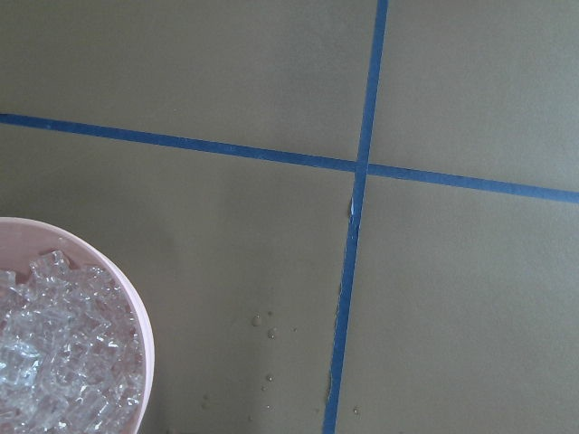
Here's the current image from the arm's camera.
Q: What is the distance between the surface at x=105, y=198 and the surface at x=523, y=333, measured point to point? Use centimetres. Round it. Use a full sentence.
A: The estimated distance from the surface at x=523, y=333 to the surface at x=105, y=198 is 39 centimetres.
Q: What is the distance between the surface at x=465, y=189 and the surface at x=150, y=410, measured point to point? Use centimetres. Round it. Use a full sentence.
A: The estimated distance from the surface at x=150, y=410 to the surface at x=465, y=189 is 33 centimetres.
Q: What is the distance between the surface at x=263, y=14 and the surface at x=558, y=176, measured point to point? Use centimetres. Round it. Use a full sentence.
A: The estimated distance from the surface at x=558, y=176 to the surface at x=263, y=14 is 31 centimetres.
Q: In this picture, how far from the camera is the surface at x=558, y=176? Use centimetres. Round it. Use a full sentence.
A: The estimated depth of the surface at x=558, y=176 from the camera is 38 centimetres.
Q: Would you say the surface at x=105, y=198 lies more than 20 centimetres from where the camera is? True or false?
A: true
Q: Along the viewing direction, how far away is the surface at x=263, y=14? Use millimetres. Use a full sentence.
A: From the lens, the surface at x=263, y=14 is about 398 millimetres away.
